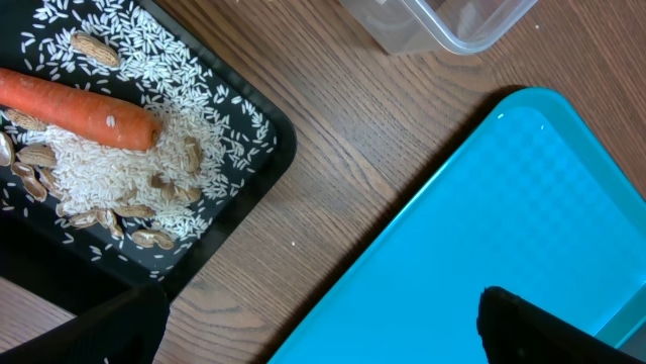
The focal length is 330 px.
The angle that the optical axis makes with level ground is 73°.
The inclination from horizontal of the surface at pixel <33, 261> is 79°.
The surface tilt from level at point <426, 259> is 0°.
